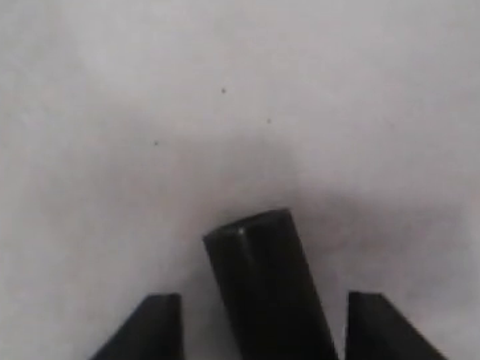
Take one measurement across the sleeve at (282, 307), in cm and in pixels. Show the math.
Real size ≈ 1.7 cm
Opposite edges: (231, 324), (318, 296)
Size in the image = √((318 - 231)² + (324 - 296)²) = 91 px
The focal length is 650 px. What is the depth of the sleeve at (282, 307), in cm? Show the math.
Depth = focal length · real size / size in the image = 650 · 1.7 / 91 = 12.1 cm
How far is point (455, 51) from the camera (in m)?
0.14
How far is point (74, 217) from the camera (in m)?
0.12
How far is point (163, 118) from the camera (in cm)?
12.9
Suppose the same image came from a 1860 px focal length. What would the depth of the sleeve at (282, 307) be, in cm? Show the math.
Depth = focal length · real size / size in the image = 1860 · 1.7 / 91 = 34.7 cm
